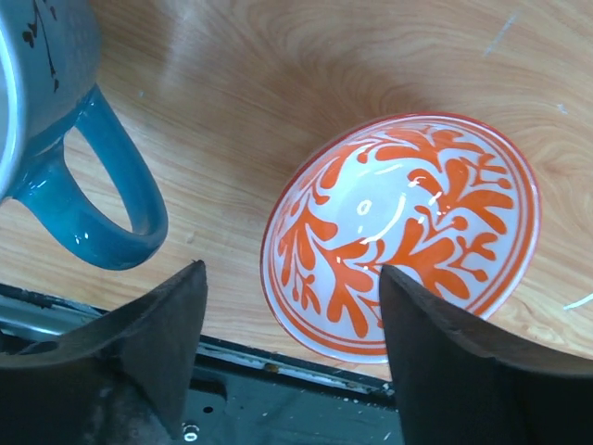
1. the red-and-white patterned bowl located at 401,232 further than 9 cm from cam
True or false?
True
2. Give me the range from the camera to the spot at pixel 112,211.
About 19.4 cm
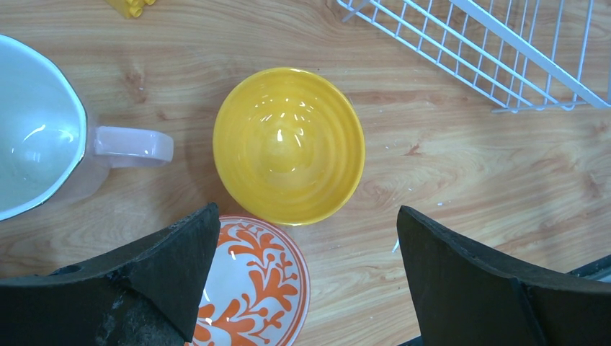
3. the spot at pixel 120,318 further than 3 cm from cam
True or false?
True
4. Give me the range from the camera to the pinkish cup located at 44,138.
About 21.8 cm
